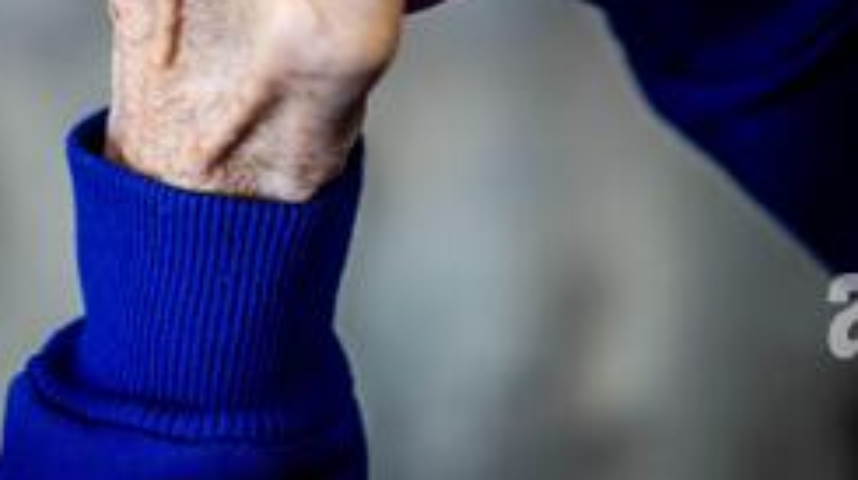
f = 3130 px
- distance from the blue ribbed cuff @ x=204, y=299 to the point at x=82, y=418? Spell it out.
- four centimetres
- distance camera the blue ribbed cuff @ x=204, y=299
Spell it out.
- sixty-seven centimetres
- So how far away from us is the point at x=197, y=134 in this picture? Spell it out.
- sixty-nine centimetres
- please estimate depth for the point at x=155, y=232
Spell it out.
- sixty-eight centimetres
